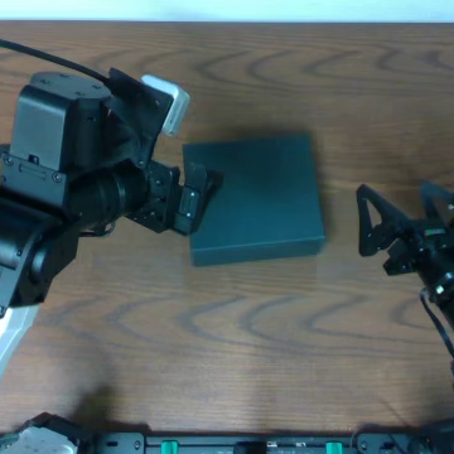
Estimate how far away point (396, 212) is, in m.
0.59
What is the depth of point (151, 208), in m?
0.52
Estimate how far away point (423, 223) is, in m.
0.59
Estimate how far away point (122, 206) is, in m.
0.49
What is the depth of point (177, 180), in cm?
50.7
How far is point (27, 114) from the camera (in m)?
0.39
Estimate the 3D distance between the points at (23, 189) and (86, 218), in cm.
5.9
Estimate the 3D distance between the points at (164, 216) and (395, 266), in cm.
25.6
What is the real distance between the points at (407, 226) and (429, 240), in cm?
2.5
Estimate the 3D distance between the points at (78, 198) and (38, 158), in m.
0.05
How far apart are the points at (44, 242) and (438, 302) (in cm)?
40.8
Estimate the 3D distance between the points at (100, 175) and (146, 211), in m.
0.07
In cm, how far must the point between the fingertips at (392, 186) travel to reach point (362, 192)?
5.3
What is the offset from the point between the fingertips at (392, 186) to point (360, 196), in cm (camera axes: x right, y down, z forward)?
-4.4, 1.3, -2.7
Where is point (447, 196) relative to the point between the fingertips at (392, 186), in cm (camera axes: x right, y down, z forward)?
6.1, 1.2, -0.6
